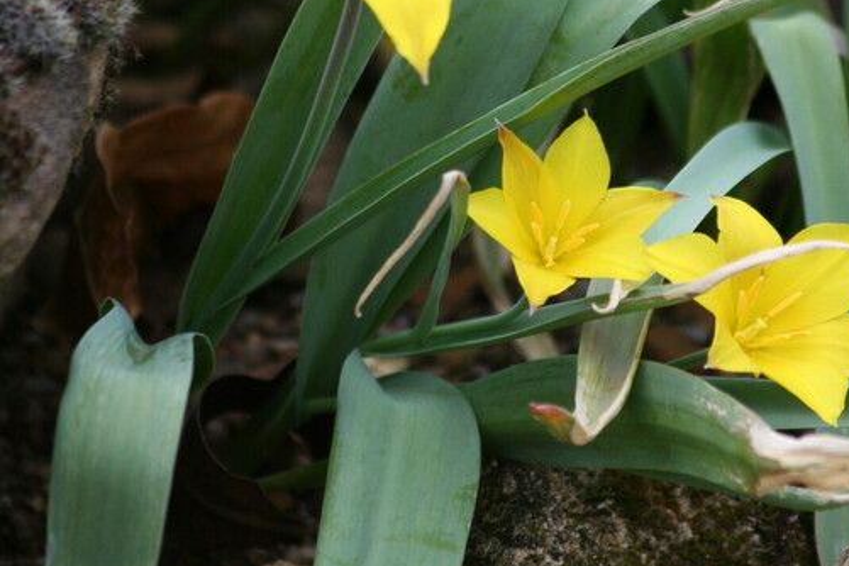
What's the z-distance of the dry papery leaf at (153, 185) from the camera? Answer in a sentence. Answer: From the lens, the dry papery leaf at (153, 185) is about 80.2 cm away.
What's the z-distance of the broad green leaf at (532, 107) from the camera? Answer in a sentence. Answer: From the lens, the broad green leaf at (532, 107) is about 61.3 cm away.
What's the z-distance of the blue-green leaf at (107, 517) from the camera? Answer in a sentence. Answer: From the lens, the blue-green leaf at (107, 517) is about 57.2 cm away.
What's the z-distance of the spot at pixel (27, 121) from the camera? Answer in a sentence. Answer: From the lens, the spot at pixel (27, 121) is about 61.1 cm away.
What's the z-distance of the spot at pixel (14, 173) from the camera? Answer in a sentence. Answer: From the lens, the spot at pixel (14, 173) is about 60.8 cm away.
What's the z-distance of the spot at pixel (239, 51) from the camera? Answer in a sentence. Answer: From the lens, the spot at pixel (239, 51) is about 98.6 cm away.
